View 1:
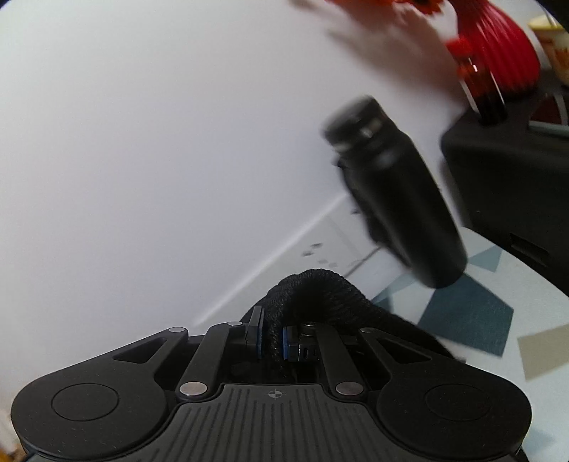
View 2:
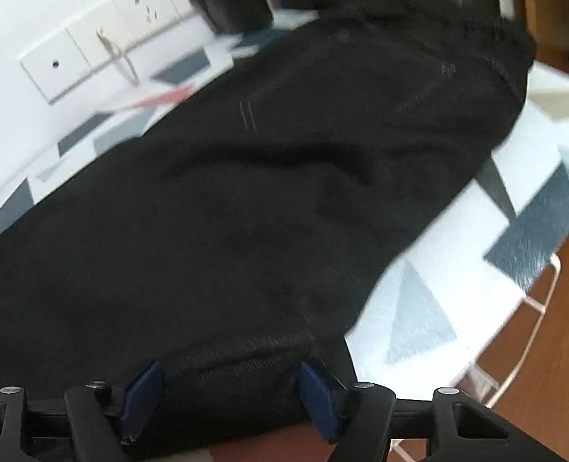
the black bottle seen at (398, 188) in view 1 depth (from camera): 23.9 cm
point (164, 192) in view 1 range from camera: 31.3 cm
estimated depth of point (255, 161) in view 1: 30.8 cm
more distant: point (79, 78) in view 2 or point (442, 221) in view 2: point (79, 78) in view 2
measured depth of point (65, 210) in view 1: 30.1 cm
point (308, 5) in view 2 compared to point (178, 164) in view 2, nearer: point (178, 164) in view 2
